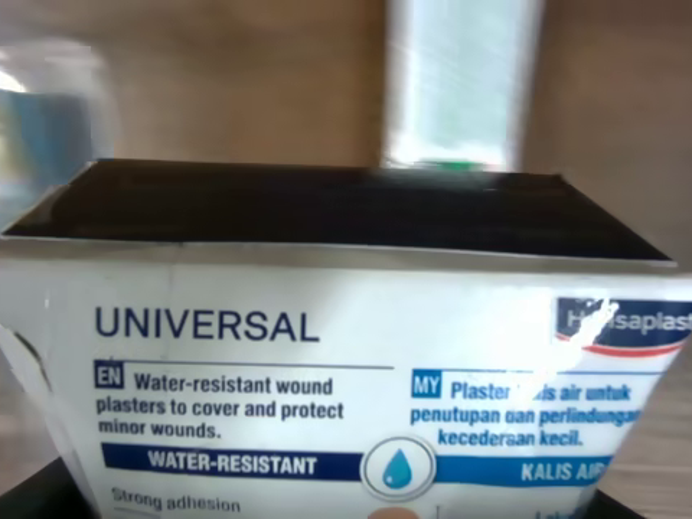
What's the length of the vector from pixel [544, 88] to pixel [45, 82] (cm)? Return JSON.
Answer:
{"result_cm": 24.8}
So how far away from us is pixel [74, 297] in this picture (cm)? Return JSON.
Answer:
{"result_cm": 4.8}
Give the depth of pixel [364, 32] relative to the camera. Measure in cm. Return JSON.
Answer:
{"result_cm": 21.7}
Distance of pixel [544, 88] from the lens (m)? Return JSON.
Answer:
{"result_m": 0.218}
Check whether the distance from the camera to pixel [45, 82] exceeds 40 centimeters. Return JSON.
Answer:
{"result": false}
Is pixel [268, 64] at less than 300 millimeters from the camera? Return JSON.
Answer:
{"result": true}
